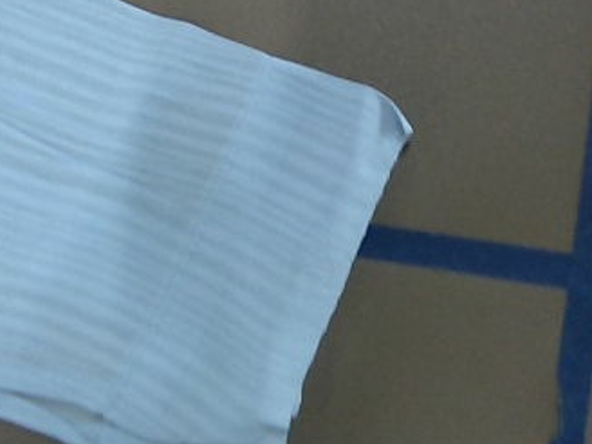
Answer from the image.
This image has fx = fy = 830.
Query: What's the camera depth reading for the spot at pixel <136, 190> (centimetres)? Roughly is fine.
Result: about 24 cm
Query: Checking: how far is the spot at pixel <87, 397> from my camera right now (centimetres)? Roughly is fine.
Result: about 24 cm
Query: Can you tell how far the spot at pixel <385, 89> is from the camera (centimetres)? Roughly is fine.
Result: about 24 cm
